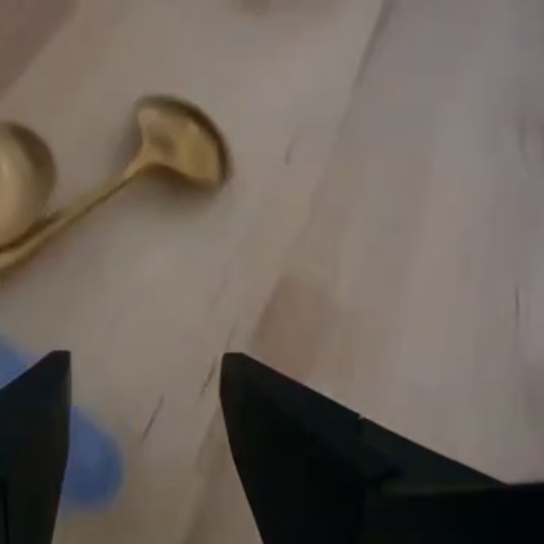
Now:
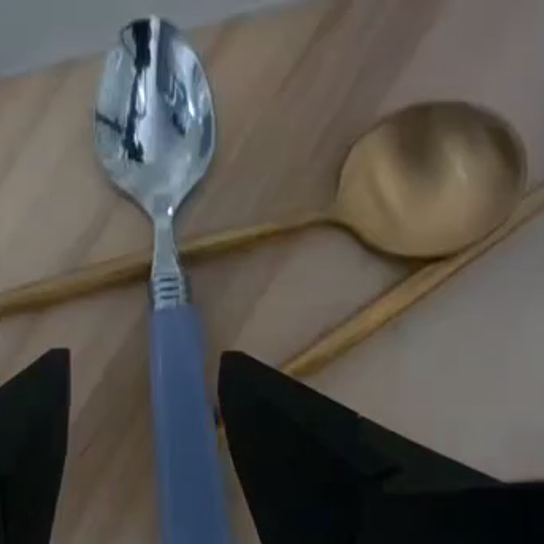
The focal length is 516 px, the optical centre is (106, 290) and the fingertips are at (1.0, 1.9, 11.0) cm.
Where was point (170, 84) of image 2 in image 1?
out of view
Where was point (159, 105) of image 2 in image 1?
out of view
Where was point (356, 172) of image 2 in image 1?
out of view
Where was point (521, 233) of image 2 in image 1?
[69, 235]
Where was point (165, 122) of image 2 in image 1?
out of view
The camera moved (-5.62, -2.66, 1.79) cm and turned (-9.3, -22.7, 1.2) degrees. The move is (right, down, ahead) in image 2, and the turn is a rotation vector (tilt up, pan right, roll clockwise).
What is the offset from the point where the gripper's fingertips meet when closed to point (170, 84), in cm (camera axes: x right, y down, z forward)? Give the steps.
Same point in image 1: out of view, so can't triangulate
Depth by eye ≈ 14.3 cm
Right of the camera = (x - centre x) · depth / focal length = (170 - 106) · 14.3 / 516 = 1.8 cm
Down from the camera = (y - centre y) · depth / focal length = (84 - 290) · 14.3 / 516 = -5.7 cm
From the fingertips = (right, down, depth) - fingertips = (1.8, -5.7, 14.3) - (1.0, 1.9, 11.0) = (0.8, -7.6, 3.3) cm
Would the fingertips close on that exact spot? no
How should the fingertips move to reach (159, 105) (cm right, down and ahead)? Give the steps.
Same point in image 1: out of view, so can't triangulate
Depth by eye ≈ 14.3 cm
Right of the camera = (x - centre x) · depth / focal length = (159 - 106) · 14.3 / 516 = 1.5 cm
Down from the camera = (y - centre y) · depth / focal length = (105 - 290) · 14.3 / 516 = -5.1 cm
From the fingertips = (right, down, depth) - fingertips = (1.5, -5.1, 14.3) - (1.0, 1.9, 11.0) = (0.5, -7.0, 3.3) cm
Would the fingertips close on that exact spot? no
